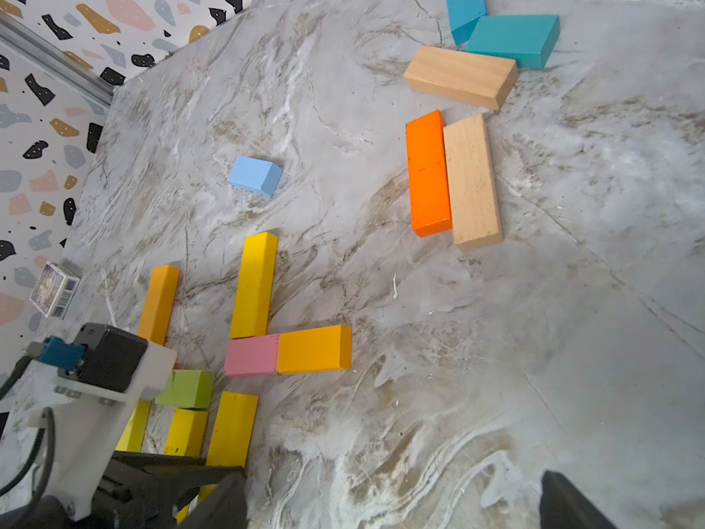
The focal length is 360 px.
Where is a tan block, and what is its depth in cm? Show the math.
Position in the image: (473, 181)
Edges: (460, 120), (479, 247)
Size in the image = sqrt((479 - 460)^2 + (247 - 120)^2) = 128 px
Actual size: about 9.1 cm
Distance = focal length * actual size / size in the image = 360 * 9.1 / 128 = 25.6 cm
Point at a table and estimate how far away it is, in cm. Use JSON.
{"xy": [667, 357], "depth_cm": 18.0}
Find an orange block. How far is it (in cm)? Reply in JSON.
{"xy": [426, 174], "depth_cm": 26.3}
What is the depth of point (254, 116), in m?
0.419
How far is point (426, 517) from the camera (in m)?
0.213
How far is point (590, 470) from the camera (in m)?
0.182
